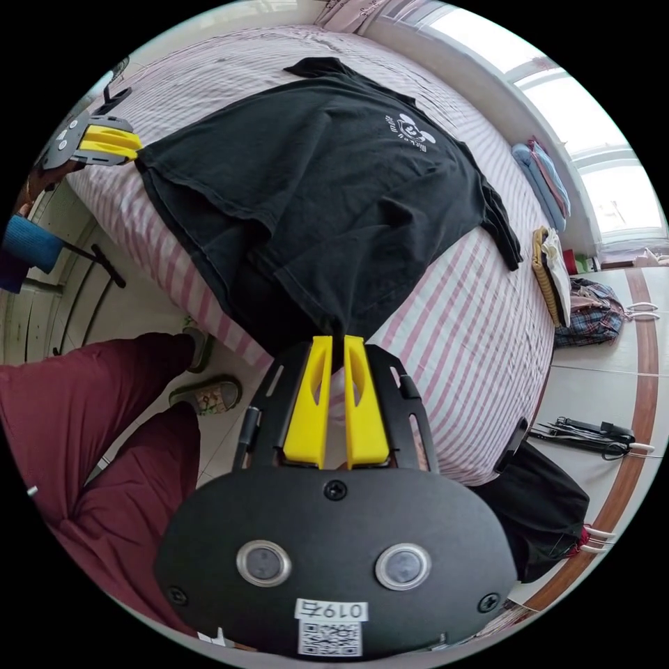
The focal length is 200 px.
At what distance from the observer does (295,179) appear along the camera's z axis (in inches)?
8.03

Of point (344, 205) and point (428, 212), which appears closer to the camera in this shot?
point (344, 205)

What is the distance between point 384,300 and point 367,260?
6.1 centimetres

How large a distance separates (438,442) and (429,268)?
1.110 feet

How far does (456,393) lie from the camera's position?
33.0cm

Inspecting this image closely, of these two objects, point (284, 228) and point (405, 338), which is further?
point (405, 338)

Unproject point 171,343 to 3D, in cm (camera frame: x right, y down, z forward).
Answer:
(-53.3, 1.5, 49.9)

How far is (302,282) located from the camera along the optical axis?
0.728 feet

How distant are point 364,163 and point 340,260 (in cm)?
21.8

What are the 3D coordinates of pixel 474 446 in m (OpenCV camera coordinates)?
(0.346, 0.271, 0.375)

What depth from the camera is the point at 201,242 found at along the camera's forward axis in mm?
191

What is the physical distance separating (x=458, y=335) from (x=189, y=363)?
0.833 meters

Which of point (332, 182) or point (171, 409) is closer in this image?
point (332, 182)

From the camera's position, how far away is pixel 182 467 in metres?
0.342

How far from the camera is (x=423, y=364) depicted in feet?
0.991

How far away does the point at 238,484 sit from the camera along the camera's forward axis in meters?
0.043

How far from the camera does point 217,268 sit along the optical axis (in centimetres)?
19.1

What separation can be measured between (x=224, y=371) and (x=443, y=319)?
2.800ft

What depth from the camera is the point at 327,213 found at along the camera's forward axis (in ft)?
0.791

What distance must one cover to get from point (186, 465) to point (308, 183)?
68.5 cm

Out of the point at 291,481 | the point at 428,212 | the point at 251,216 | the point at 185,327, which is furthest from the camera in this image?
the point at 185,327

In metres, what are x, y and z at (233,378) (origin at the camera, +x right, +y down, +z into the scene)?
(-0.458, 0.173, 0.783)

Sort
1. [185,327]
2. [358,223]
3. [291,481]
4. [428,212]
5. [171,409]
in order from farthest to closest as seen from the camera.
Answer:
[185,327]
[171,409]
[428,212]
[358,223]
[291,481]
